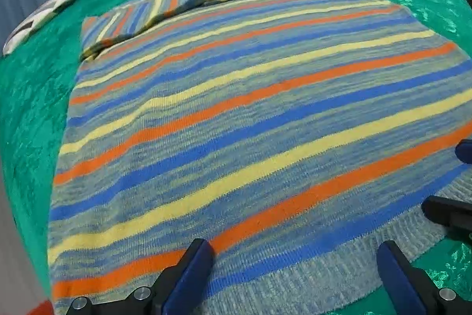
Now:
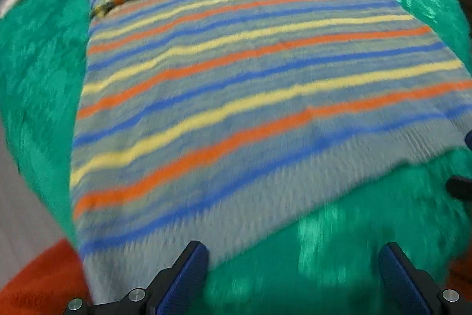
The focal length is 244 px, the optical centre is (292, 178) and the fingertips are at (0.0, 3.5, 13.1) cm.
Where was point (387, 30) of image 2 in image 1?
[407, 51]
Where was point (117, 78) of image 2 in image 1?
[94, 136]
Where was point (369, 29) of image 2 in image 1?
[385, 53]
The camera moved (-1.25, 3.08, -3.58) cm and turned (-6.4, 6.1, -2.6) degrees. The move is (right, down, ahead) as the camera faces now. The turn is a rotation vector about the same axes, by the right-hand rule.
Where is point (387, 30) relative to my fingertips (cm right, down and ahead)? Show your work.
In image 1: (407, 51)
Lens distortion: too large to triangulate
Estimated depth ≈ 20.9 cm
Right of the camera ≈ 10.1 cm
Down from the camera ≈ -15.7 cm
From the fingertips = (right, down, depth) − fingertips = (10.1, -15.7, 20.9) − (0.0, 3.5, 13.1) = (10.1, -19.2, 7.8) cm
Between the fingers? no
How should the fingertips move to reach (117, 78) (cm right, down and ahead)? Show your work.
In image 1: (94, 136)
Lens distortion: too large to triangulate
Estimated depth ≈ 15.1 cm
Right of the camera ≈ -14.5 cm
Down from the camera ≈ -8.3 cm
From the fingertips = (right, down, depth) − fingertips = (-14.5, -8.3, 15.1) − (0.0, 3.5, 13.1) = (-14.5, -11.8, 2.0) cm
Between the fingers? no
